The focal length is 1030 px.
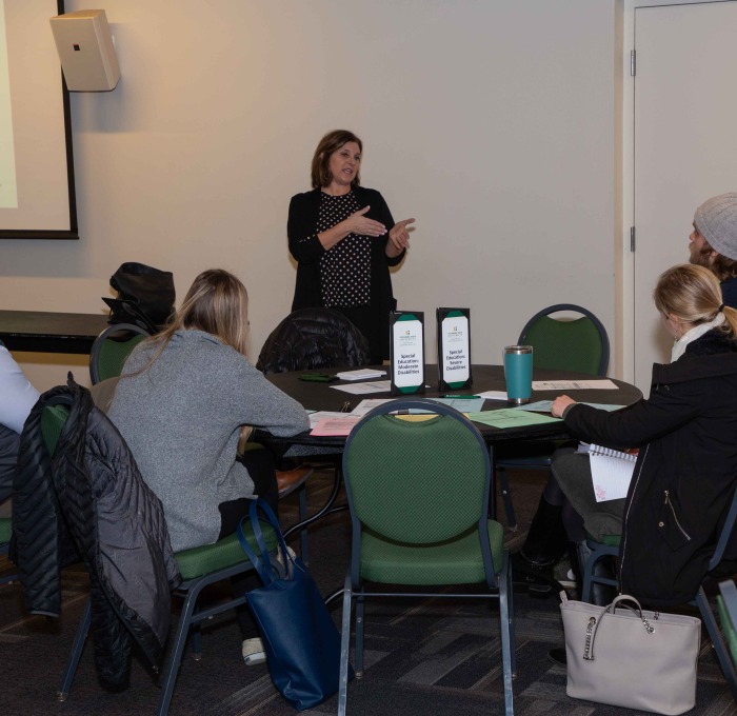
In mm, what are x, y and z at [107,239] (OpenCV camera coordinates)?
(-1498, -681, 5898)

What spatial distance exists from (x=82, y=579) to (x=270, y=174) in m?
2.59

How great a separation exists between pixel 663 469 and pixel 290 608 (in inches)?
38.0

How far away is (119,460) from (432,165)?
323cm

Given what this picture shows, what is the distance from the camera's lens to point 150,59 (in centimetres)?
565

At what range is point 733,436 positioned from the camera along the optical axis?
2422 millimetres

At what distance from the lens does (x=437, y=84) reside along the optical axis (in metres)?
5.12

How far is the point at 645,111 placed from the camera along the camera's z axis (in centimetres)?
503

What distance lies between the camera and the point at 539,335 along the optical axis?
13.5 feet

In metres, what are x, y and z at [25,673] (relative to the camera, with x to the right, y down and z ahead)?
(-0.98, 0.90, 2.93)

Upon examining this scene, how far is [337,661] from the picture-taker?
2.66 meters

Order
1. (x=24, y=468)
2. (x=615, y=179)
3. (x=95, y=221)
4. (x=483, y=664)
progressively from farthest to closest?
(x=95, y=221)
(x=615, y=179)
(x=483, y=664)
(x=24, y=468)

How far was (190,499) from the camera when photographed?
2.57 meters

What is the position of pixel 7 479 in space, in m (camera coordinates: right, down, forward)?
(-0.98, 0.33, 2.78)

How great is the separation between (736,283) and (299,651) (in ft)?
5.73

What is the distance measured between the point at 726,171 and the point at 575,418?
9.03ft

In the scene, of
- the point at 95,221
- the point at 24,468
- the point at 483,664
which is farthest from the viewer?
the point at 95,221

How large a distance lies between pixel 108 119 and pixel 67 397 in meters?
3.74

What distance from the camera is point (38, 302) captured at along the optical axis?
20.0 feet

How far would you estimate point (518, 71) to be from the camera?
4980 millimetres

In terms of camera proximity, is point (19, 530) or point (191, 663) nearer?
point (19, 530)

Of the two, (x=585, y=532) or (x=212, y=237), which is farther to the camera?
(x=212, y=237)

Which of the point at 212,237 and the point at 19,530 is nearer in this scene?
the point at 19,530
